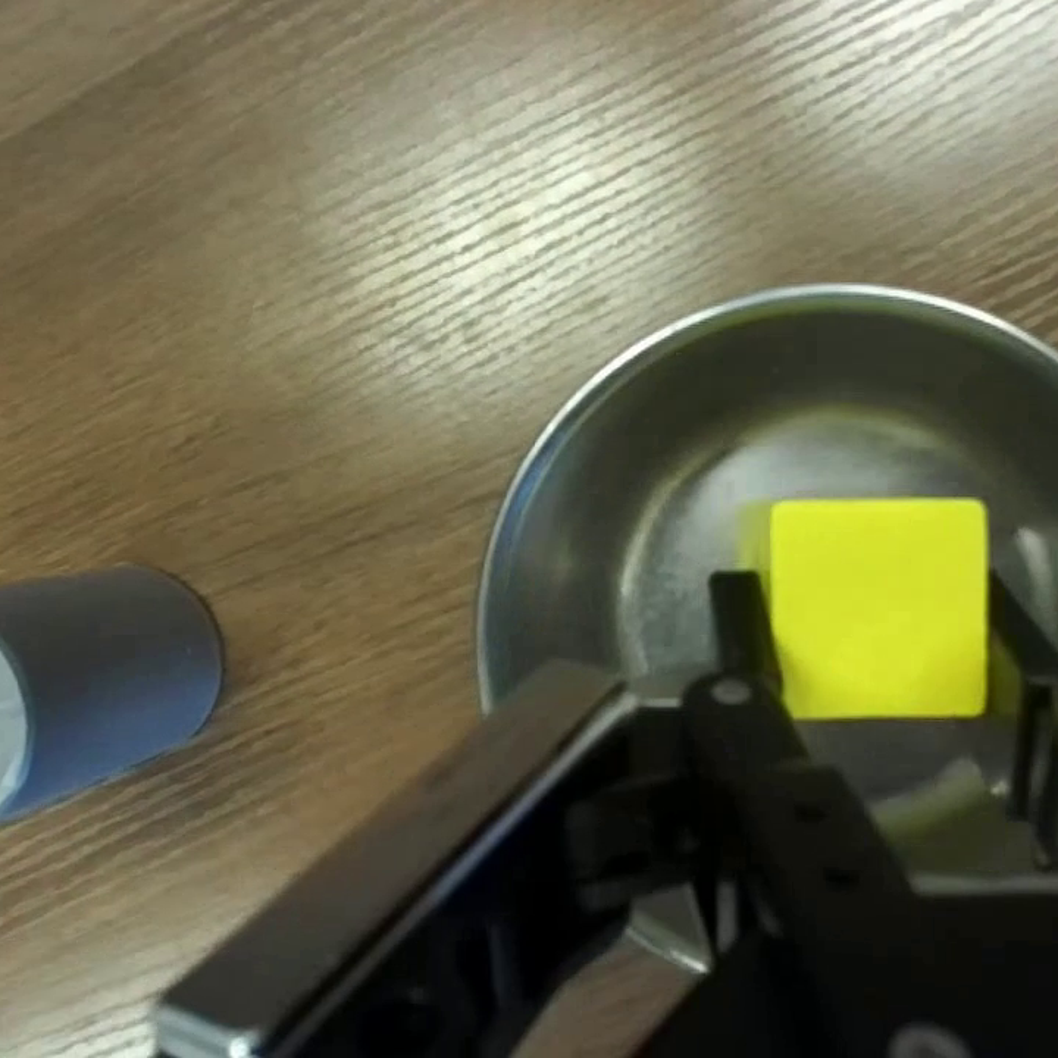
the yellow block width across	3.2 centimetres
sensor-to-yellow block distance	15.7 centimetres
